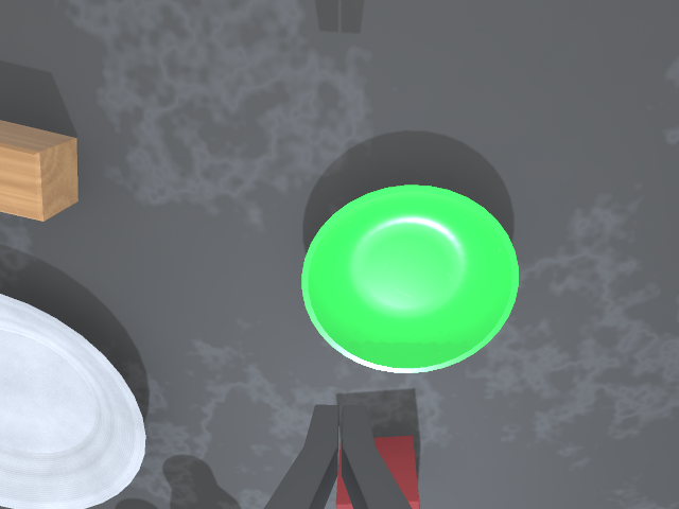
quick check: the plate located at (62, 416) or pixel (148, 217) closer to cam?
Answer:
Out of the plate located at (62, 416) and pixel (148, 217), closest to the camera is pixel (148, 217).
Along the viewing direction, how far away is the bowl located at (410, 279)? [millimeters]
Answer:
In camera coordinates, the bowl located at (410, 279) has a depth of 238 mm.
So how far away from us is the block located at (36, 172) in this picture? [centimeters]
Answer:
Measured from the camera, the block located at (36, 172) is 19.8 cm away.
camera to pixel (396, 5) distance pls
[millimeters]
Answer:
Measured from the camera, pixel (396, 5) is 189 mm away.
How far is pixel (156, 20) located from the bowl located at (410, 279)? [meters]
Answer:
Taking depth into account, pixel (156, 20) and the bowl located at (410, 279) are 0.164 m apart.
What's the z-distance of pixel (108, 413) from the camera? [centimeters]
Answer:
Pixel (108, 413) has a depth from the camera of 28.5 cm.
